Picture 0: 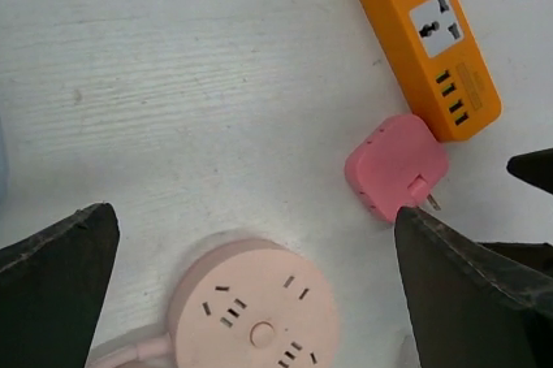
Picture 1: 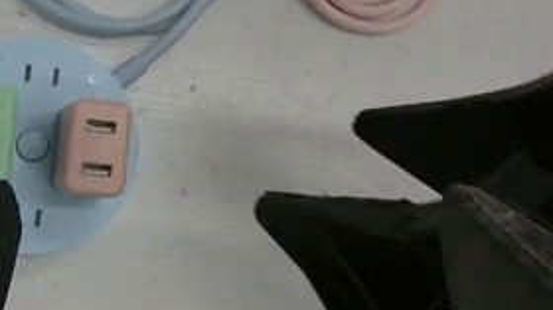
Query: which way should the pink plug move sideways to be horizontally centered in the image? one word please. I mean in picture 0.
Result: left
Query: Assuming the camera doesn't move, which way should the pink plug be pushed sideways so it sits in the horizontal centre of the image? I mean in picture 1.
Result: right
